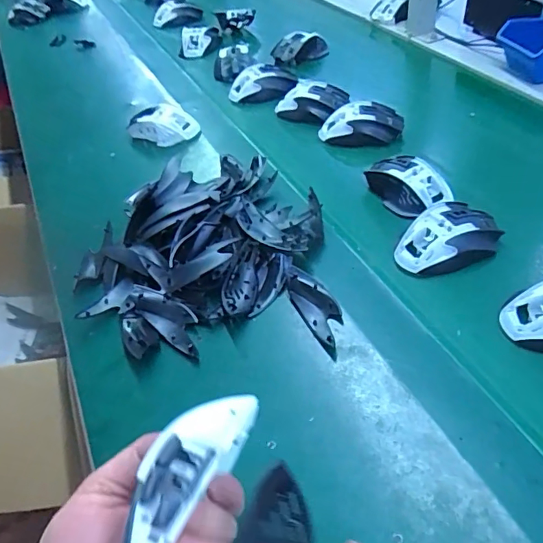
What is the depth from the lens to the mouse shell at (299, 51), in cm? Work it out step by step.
Edges: (270, 55), (325, 40)
Actual span across the view: about 10.3 cm
Apparent span = sqrt((325 - 270)^2 + (55 - 40)^2) = 57 px
Focal length: about 480 px
Depth = focal length * actual span / apparent span = 480 * 10.3 / 57 = 86.7 cm
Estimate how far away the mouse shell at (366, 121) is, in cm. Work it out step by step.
Edges: (319, 130), (403, 129)
Actual span across the view: about 11.7 cm
Apparent span = sqrt((403 - 319)^2 + (130 - 129)^2) = 84 px
Depth = focal length * actual span / apparent span = 480 * 11.7 / 84 = 66.9 cm
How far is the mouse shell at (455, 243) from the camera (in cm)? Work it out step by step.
Edges: (393, 258), (493, 219)
Actual span across the view: about 11.1 cm
Apparent span = sqrt((493 - 393)^2 + (258 - 219)^2) = 107 px
Depth = focal length * actual span / apparent span = 480 * 11.1 / 107 = 49.8 cm
